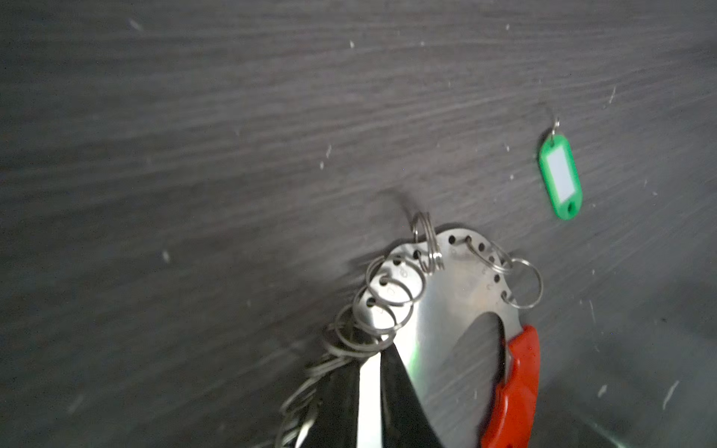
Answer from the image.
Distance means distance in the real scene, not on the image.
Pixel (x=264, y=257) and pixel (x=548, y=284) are 16 cm apart.
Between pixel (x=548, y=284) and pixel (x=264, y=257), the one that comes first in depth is pixel (x=264, y=257).
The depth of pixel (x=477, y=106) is 12 cm.
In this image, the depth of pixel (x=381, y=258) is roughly 11 cm.
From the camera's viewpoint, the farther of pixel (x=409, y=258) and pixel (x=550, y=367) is pixel (x=550, y=367).
